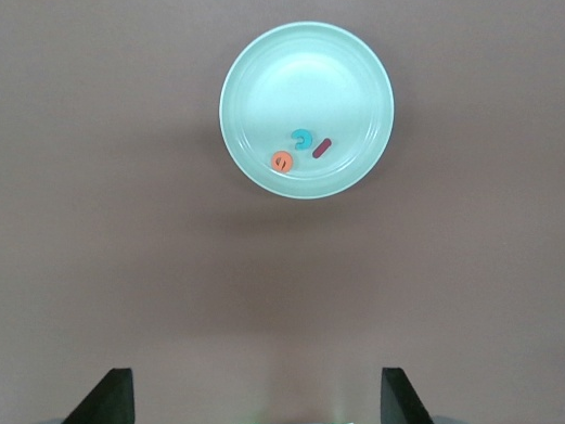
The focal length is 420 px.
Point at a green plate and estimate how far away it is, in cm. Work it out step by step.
Position in the image: (261, 67)
Edge pixels: (306, 22), (306, 198)
Apparent size = 198 - 22 = 176 px
Real size: about 19.7 cm
Depth = focal length * real size / apparent size = 420 * 19.7 / 176 = 47.0 cm
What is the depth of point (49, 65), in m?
0.478
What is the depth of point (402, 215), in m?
0.551
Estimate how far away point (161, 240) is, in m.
0.563
